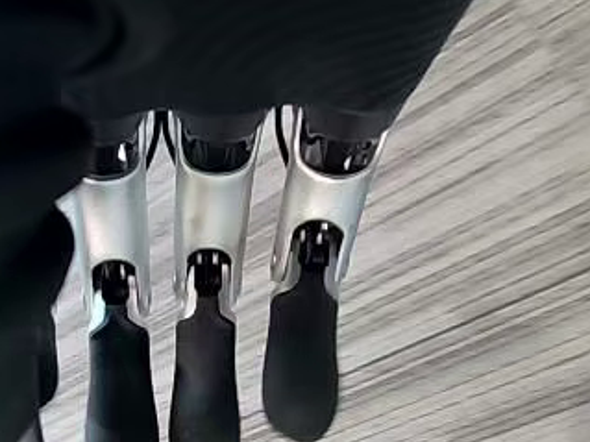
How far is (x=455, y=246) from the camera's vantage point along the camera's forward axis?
2.027 feet

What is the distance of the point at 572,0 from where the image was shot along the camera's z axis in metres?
0.669

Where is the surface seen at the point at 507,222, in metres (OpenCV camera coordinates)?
(0.199, 0.007, 0.613)

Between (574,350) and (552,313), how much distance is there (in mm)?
37

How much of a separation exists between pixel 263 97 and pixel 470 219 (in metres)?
0.564

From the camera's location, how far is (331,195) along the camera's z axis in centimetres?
12.3

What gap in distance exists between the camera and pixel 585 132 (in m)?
0.624

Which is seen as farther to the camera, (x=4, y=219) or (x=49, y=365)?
(x=49, y=365)

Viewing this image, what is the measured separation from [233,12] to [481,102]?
24.66 inches

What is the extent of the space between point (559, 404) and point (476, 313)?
10.6 cm

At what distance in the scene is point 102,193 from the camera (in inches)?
4.53

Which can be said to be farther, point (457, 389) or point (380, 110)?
point (457, 389)

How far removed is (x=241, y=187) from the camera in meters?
0.138

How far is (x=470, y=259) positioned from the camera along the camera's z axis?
2.004 feet

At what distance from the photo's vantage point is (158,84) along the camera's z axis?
0.077 m

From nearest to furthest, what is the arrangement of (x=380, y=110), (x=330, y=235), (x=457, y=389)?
(x=380, y=110) < (x=330, y=235) < (x=457, y=389)

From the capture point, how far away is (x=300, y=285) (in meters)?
0.124

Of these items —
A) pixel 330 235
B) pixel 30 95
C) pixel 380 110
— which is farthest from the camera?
pixel 330 235

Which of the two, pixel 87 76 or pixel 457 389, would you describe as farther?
pixel 457 389

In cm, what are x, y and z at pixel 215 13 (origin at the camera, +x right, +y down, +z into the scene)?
(-0.9, -2.3, 6.8)

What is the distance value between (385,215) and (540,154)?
147mm

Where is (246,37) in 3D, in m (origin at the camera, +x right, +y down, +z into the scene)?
(-0.006, -0.022, 0.074)

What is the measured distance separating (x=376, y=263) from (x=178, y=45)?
1.890ft
